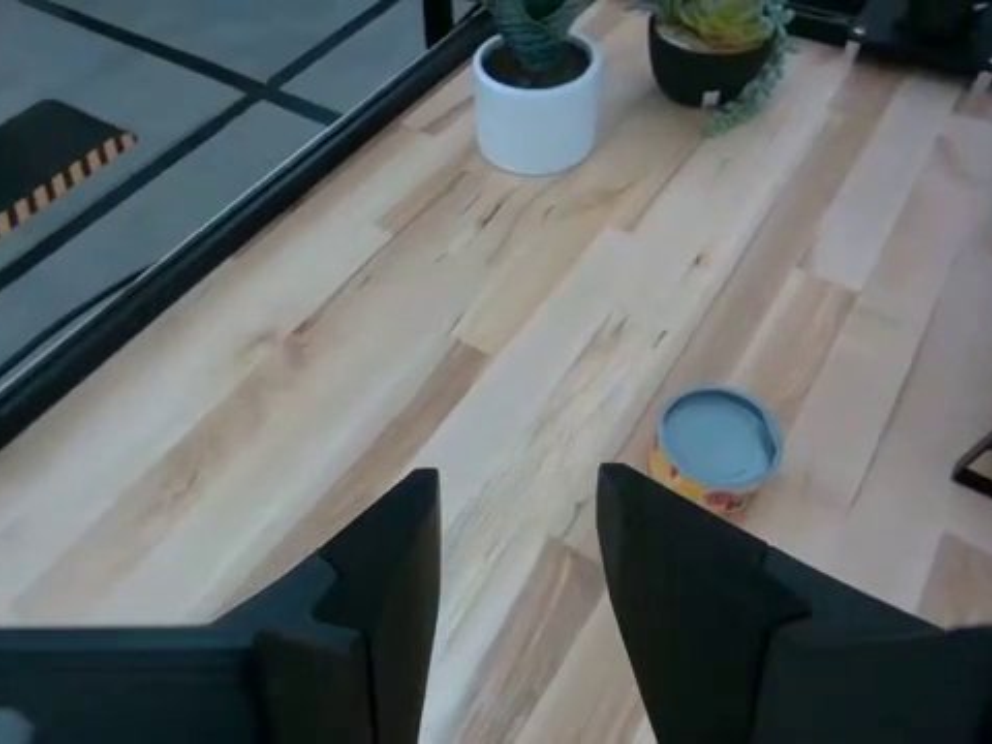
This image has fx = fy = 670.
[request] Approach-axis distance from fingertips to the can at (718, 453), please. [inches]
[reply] around 8.9 inches
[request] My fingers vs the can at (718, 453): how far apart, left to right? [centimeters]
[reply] right: 13.0 centimeters
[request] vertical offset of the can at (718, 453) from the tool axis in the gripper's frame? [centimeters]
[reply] down: 10.4 centimeters
